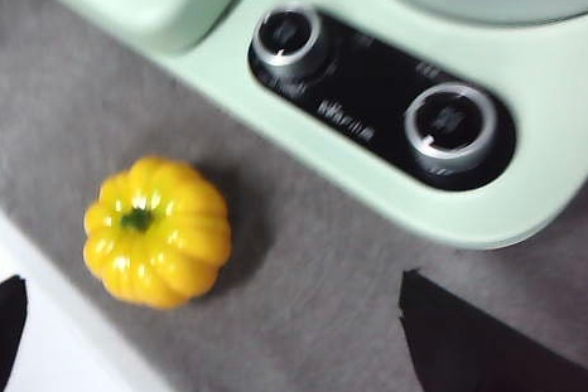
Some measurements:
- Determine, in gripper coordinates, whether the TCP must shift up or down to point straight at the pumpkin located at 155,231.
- It's down.
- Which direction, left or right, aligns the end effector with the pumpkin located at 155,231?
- My answer: left.
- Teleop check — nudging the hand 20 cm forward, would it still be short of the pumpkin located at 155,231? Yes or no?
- No.
